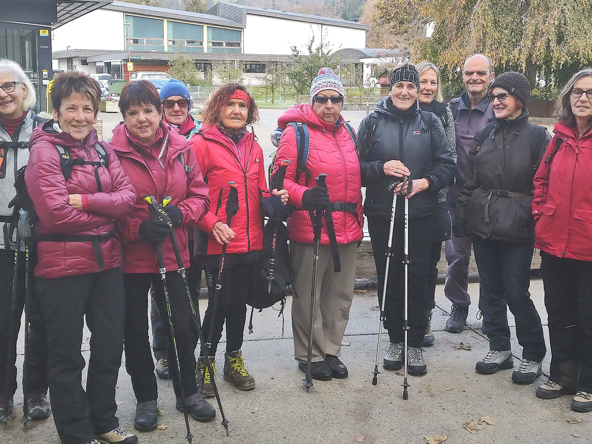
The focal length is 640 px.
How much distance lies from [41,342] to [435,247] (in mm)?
2867

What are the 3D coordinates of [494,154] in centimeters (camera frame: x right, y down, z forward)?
(135, -46, 438)

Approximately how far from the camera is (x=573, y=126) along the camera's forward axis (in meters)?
4.01

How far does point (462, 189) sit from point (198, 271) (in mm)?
1974

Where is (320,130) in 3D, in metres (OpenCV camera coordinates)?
(0.17, -0.62, 4.32)

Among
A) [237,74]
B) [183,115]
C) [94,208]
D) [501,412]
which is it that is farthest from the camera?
[237,74]

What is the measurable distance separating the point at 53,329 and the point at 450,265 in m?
3.39

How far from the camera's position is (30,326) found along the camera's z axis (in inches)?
140

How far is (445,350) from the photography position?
16.3 feet

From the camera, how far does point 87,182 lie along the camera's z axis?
3.29m

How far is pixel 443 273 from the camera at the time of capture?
6802 millimetres

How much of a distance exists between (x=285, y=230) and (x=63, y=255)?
154 cm

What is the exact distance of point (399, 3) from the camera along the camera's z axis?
30.7m

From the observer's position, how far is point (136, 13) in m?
66.4

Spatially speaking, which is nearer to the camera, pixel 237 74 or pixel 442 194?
pixel 442 194

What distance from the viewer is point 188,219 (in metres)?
3.70

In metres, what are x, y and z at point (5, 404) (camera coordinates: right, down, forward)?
(-1.69, 1.06, 3.72)

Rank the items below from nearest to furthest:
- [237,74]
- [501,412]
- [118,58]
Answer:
[501,412] < [237,74] < [118,58]

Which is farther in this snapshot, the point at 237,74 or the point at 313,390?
the point at 237,74

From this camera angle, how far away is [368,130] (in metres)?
4.50

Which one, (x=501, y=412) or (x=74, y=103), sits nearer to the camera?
(x=74, y=103)

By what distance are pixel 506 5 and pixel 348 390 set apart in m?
22.0

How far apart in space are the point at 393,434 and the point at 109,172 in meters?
2.15
